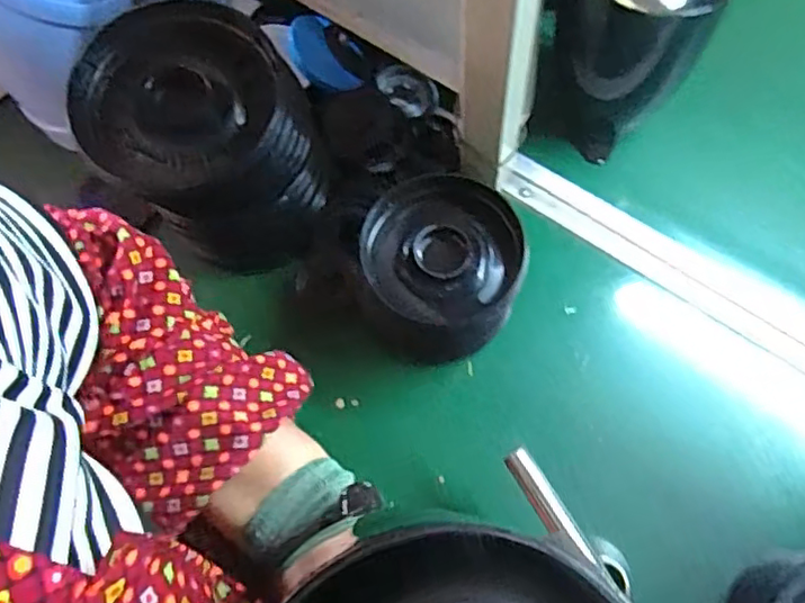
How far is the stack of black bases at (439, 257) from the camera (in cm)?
52.4
